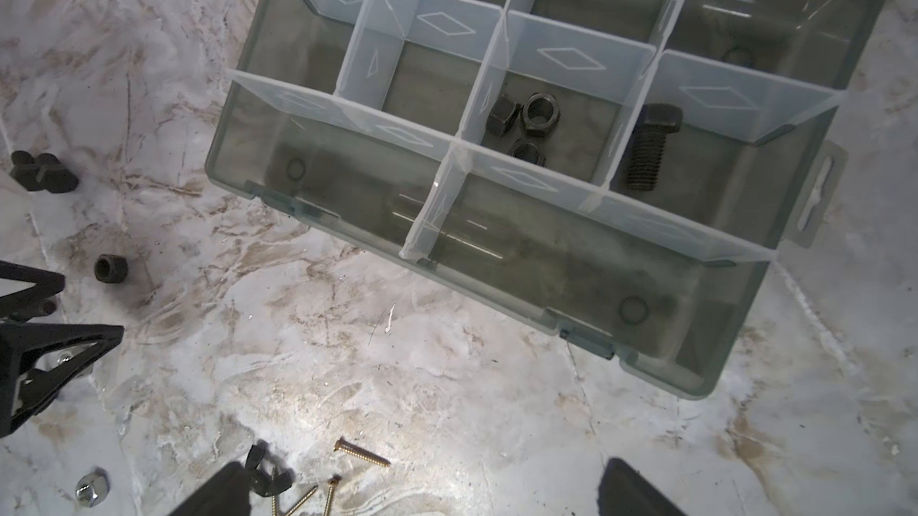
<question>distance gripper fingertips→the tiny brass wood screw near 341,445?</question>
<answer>roughly 18 centimeters</answer>
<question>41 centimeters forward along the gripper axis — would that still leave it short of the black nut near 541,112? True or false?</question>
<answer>false</answer>
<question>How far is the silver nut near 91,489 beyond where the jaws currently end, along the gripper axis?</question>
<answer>roughly 13 centimeters</answer>
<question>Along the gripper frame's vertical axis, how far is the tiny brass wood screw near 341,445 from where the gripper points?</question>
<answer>13 centimeters down</answer>
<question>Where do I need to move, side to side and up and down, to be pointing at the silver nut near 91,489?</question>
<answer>27 centimeters to the left and 19 centimeters down</answer>
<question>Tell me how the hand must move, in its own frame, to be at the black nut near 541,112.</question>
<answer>7 centimeters to the right, 7 centimeters up and 18 centimeters forward</answer>
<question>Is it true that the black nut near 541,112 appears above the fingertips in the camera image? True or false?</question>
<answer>true</answer>
